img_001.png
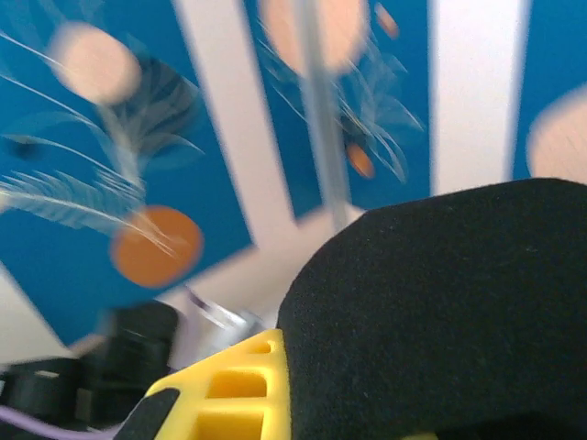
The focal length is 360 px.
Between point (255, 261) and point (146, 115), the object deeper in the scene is point (255, 261).
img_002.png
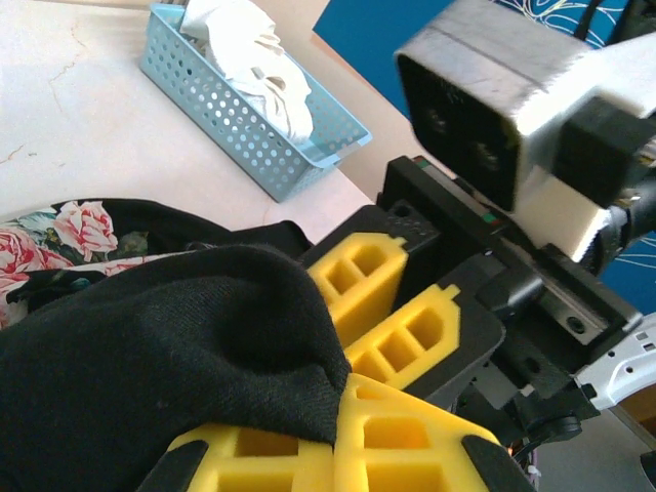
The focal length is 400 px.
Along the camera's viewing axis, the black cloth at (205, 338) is 7.5cm out.
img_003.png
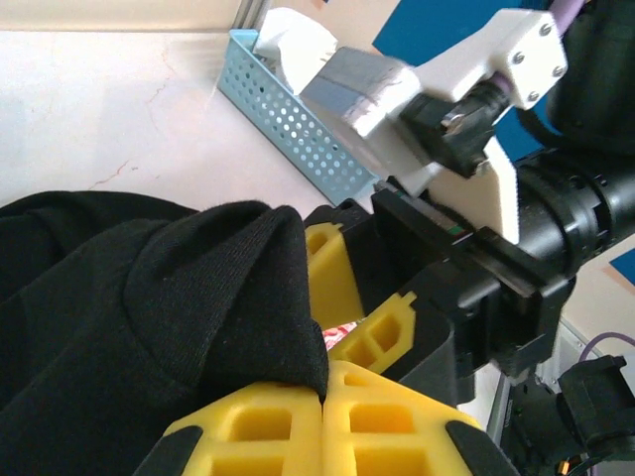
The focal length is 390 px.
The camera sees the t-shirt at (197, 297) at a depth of 8.0cm.
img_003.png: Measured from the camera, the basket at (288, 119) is 53.2cm away.
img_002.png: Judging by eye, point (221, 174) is 50.3cm from the camera.
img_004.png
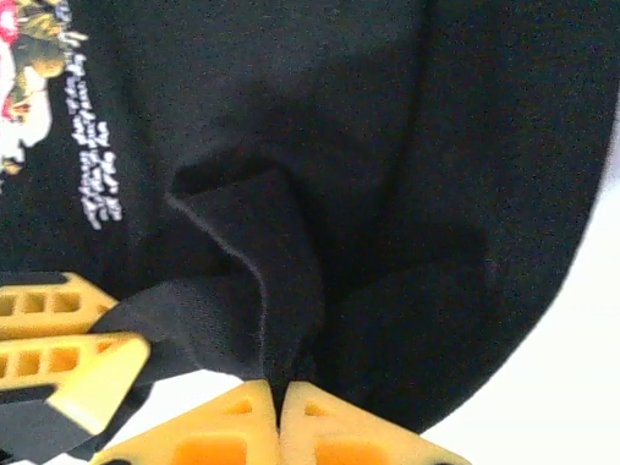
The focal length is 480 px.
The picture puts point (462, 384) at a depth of 14.7cm.
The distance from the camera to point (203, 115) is 19.7cm.
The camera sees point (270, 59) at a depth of 17.7cm.
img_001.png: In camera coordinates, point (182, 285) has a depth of 74.7cm.
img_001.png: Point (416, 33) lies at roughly 53.3cm from the camera.
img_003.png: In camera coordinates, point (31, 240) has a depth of 26.5cm.
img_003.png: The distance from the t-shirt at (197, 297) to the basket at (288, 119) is 48.4cm.
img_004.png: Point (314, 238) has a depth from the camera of 16.9cm.
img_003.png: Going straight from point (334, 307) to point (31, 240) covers 22.3cm.
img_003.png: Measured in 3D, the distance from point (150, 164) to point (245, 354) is 40.1cm.
